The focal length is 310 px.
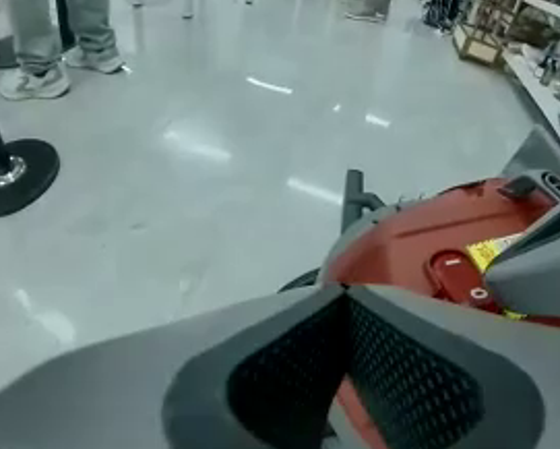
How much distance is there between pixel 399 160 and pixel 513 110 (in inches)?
39.81

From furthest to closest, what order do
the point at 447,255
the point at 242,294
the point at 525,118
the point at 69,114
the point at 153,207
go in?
the point at 525,118 > the point at 69,114 > the point at 153,207 > the point at 242,294 > the point at 447,255

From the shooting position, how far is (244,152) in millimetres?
917

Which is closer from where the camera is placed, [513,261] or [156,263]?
[513,261]

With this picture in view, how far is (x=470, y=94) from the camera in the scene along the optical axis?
1379 mm

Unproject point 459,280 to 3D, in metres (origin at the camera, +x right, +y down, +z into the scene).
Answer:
(0.110, 0.040, 0.181)

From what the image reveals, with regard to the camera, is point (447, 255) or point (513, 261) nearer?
point (513, 261)

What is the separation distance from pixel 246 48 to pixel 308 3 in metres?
1.511

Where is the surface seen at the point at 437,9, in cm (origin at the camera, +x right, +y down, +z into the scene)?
(158.2, -216.5, 241.0)

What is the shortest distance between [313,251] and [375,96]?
86.6 cm

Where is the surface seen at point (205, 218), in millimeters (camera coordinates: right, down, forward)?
(-175, -12, 755)

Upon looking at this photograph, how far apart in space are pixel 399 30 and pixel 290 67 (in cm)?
152.4

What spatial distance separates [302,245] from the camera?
2.389 feet

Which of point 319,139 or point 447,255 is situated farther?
point 319,139

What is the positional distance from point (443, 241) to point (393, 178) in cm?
73.3

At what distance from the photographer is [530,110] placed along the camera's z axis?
1.327m

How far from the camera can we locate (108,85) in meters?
1.087

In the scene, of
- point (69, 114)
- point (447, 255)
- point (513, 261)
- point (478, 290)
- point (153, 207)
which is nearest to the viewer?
point (513, 261)

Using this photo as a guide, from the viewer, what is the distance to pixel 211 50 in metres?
1.388

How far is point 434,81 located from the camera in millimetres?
1433

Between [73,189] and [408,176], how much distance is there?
0.936 metres

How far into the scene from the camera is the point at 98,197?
2.488 feet

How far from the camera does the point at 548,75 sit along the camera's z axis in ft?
3.696
